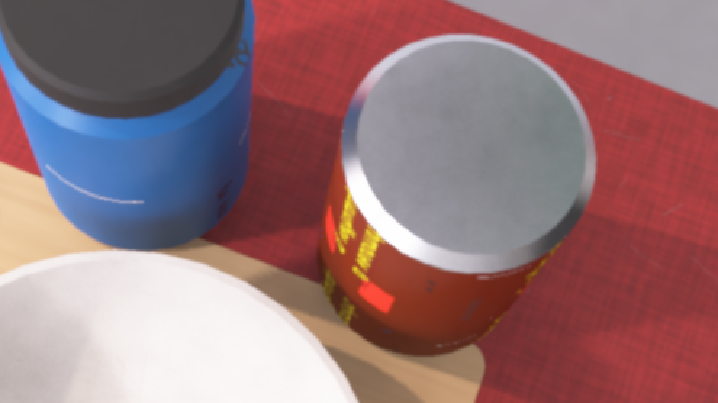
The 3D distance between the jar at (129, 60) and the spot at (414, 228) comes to 8.9cm.
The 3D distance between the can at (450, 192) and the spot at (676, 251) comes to 15.4cm.
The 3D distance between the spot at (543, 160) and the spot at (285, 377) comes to 11.6cm.
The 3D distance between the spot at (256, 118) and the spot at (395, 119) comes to 12.6cm.
